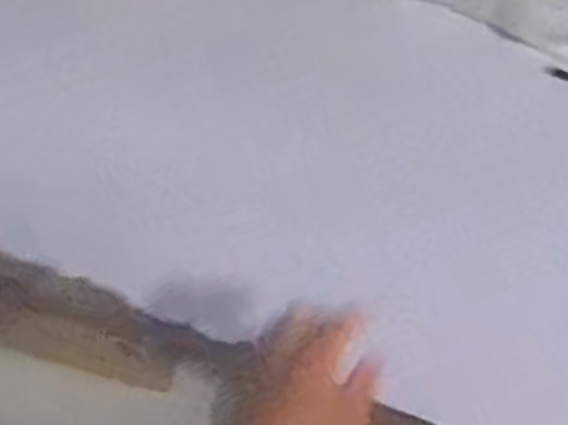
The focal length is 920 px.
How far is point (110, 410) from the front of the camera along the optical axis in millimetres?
1532

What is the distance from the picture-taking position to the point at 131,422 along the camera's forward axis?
5.046 ft

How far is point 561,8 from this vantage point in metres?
0.865

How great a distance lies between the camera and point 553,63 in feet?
2.956

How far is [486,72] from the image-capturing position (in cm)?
89.4
